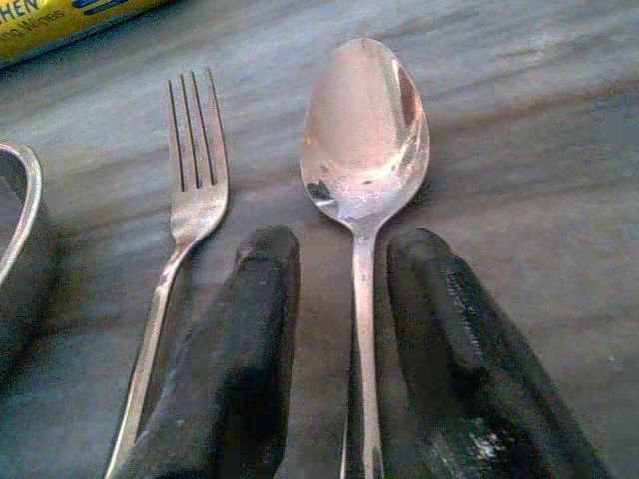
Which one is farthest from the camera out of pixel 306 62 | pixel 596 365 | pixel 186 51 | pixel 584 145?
pixel 186 51

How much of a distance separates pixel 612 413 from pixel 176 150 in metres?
0.159

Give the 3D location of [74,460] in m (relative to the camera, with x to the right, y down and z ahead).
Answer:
(-0.058, 0.054, 0.096)

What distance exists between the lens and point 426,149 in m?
0.113

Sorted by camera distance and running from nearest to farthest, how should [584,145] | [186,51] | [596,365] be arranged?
[596,365] < [584,145] < [186,51]

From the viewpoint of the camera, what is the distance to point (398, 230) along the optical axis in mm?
108

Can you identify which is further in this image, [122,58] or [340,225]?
[122,58]

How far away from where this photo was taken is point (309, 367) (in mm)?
91

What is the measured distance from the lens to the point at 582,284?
85 millimetres

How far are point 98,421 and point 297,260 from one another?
6.4cm

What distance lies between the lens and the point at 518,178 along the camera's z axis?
0.353 feet

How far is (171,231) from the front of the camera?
0.442 feet

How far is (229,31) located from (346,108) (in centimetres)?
13.6

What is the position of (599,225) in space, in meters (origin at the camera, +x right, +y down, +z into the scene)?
(0.065, -0.002, 0.093)

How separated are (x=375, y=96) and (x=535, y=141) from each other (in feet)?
0.163

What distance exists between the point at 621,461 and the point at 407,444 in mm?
35

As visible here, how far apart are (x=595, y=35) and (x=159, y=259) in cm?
15.8

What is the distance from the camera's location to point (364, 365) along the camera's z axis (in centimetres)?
8.4

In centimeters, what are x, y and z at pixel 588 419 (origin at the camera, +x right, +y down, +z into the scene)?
(4.7, 3.2, 7.0)

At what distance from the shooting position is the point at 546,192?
4.02 inches

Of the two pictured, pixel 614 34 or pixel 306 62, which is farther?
pixel 306 62

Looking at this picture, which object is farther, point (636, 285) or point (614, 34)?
point (614, 34)

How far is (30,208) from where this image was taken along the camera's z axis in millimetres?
119
